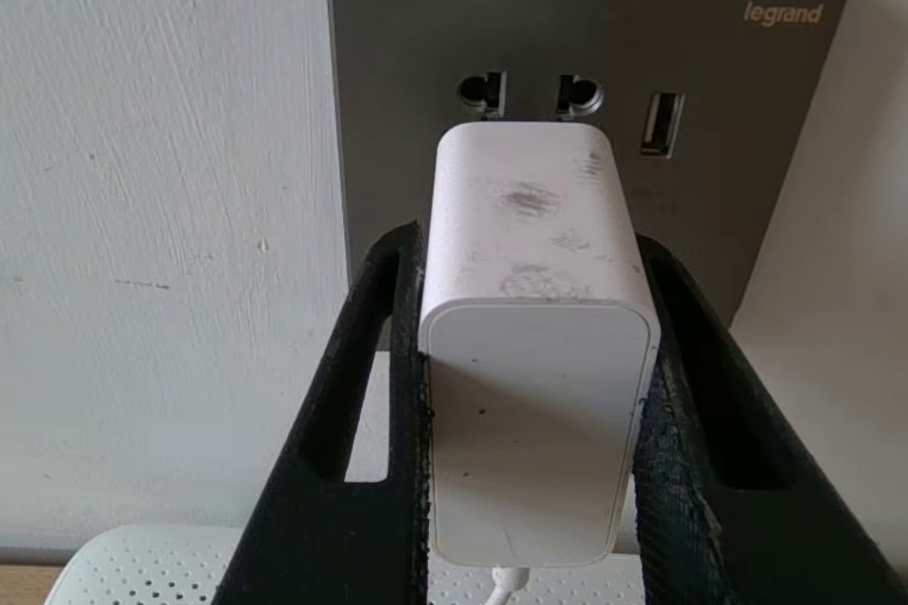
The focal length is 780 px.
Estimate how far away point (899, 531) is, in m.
0.23
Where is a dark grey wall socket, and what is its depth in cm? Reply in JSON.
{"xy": [667, 52], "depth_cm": 13.2}
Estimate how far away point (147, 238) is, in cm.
17.0
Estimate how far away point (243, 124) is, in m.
0.15
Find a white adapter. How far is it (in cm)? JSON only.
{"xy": [540, 324], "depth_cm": 9.6}
